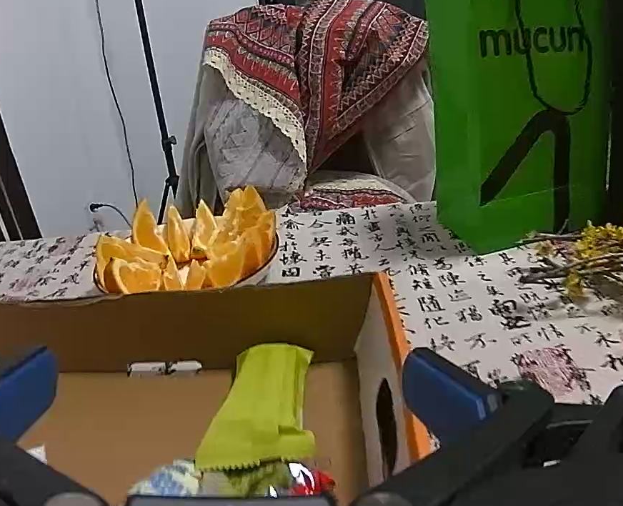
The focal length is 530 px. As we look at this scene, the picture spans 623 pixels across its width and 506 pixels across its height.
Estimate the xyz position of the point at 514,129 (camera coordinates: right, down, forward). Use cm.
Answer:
(19.2, -11.1, 46.1)

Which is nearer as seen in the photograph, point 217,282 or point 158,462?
point 158,462

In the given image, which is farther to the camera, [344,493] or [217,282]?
[217,282]

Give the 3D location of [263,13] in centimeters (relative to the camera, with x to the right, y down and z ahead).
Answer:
(-9.7, -54.7, 113.2)

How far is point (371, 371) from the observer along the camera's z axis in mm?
326

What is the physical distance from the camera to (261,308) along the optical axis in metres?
0.364

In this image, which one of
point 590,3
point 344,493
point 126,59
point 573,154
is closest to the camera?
point 344,493

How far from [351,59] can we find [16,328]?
0.859 m

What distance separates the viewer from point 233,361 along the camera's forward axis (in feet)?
1.270

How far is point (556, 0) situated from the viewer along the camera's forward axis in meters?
0.416

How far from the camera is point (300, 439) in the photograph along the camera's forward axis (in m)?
0.241

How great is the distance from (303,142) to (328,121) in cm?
7.1

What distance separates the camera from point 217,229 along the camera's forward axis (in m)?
0.537

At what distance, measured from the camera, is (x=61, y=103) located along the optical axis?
1.457 m

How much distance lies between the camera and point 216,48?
1094mm

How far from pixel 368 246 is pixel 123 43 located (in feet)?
4.605

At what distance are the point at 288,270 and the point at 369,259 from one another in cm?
8.1

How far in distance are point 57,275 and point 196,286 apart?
21.5 centimetres

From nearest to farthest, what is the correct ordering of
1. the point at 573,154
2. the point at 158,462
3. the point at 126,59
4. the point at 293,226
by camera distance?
1. the point at 158,462
2. the point at 573,154
3. the point at 293,226
4. the point at 126,59

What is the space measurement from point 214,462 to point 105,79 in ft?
6.013

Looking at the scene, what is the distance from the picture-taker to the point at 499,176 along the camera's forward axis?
0.480 m

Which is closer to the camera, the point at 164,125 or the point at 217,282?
the point at 217,282

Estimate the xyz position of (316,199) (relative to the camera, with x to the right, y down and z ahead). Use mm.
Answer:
(10, -106, 1065)
